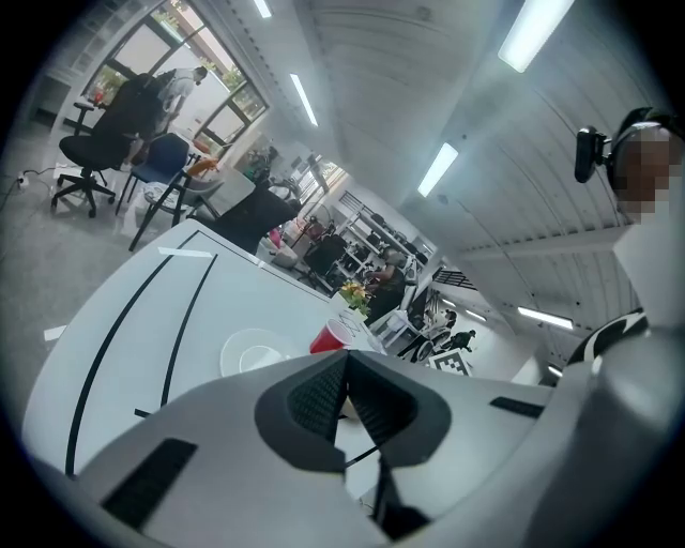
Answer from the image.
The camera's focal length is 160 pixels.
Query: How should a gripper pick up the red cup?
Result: Gently by its sides, without squeezing hard
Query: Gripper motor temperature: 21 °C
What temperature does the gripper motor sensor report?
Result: 21 °C
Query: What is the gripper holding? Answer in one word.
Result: Nothing
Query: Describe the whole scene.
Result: A wrist or hand-held camera looks past dark gripper jaws at a white table marked with black lines, in a bright workshop or office-like room. A plate, a red cup and some flowers are in view, with chairs, shelves and several people further back. Large windows are on the left and long lights hang on the pale ceiling.
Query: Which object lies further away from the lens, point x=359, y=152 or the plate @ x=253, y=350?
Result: point x=359, y=152
